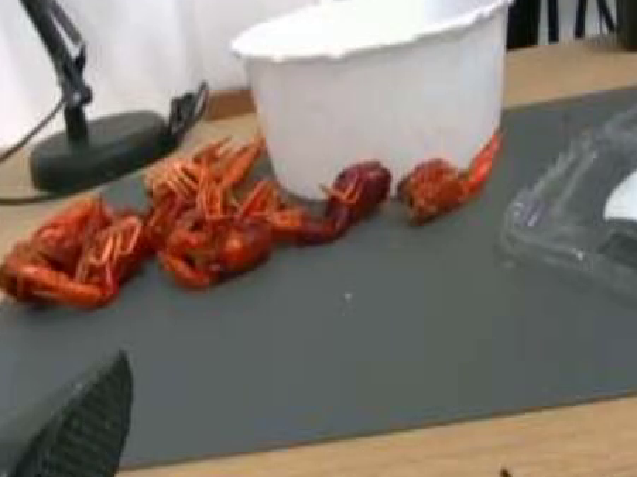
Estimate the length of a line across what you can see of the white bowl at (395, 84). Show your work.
True size ≈ 18.0 cm
Opposite edges: (258, 113), (503, 62)
Size in the image = √((503 − 258)² + (113 − 62)²) = 250 px
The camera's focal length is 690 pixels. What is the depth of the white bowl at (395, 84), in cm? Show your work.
Depth = focal length × true size / size in the image = 690 × 18.0 / 250 = 49.7 cm
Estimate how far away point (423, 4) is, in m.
0.617
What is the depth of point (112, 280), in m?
0.436
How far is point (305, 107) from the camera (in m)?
0.475
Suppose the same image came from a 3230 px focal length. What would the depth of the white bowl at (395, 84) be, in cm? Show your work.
Depth = focal length × true size / size in the image = 3230 × 18.0 / 250 = 232.6 cm
